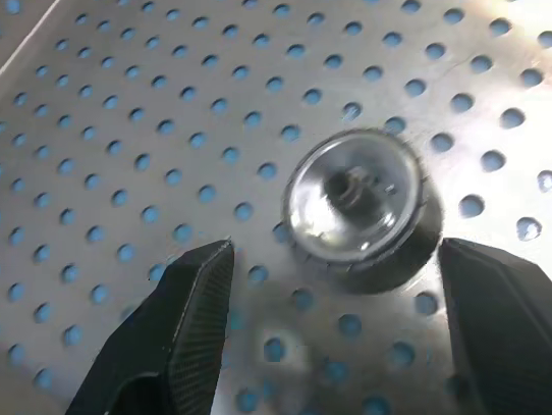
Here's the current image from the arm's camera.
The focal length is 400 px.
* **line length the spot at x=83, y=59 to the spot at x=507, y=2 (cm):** 16.7
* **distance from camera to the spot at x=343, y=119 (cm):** 12.7
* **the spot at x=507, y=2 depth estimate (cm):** 12.6
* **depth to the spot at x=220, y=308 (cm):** 9.4
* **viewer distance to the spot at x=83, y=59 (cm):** 17.8
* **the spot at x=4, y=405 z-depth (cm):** 12.6
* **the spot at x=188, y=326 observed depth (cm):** 7.0
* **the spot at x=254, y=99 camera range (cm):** 14.1
